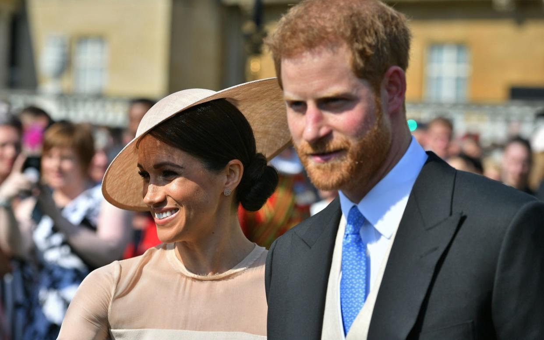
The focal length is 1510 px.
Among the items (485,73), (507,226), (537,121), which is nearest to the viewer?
(507,226)

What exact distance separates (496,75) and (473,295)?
45.9m

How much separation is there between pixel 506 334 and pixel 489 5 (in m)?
45.9

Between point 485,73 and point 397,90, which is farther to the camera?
point 485,73

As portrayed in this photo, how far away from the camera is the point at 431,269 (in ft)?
13.4

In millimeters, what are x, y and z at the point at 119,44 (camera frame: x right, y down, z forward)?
(-5179, -4285, 51312)

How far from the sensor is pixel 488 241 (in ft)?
13.1

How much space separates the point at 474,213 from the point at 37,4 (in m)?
49.0

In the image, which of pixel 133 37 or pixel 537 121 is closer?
pixel 537 121

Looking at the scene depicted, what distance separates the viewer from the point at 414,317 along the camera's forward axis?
400 cm

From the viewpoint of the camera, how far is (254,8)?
17453 mm

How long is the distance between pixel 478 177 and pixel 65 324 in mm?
1870

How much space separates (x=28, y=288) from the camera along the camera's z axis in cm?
1018

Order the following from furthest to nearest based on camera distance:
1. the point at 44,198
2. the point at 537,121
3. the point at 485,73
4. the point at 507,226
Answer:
the point at 485,73 > the point at 537,121 > the point at 44,198 > the point at 507,226

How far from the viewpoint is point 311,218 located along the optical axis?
199 inches

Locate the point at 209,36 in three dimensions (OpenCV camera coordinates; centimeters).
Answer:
(-224, -478, 5409)

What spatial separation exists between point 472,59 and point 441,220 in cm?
4599

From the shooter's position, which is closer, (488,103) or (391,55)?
(391,55)

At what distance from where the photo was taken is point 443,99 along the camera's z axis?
50781 millimetres

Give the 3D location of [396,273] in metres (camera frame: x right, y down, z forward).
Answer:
(0.35, 0.29, 4.18)

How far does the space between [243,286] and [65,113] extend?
35.0m

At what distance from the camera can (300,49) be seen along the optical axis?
4.31 m

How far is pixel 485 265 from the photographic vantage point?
13.0ft
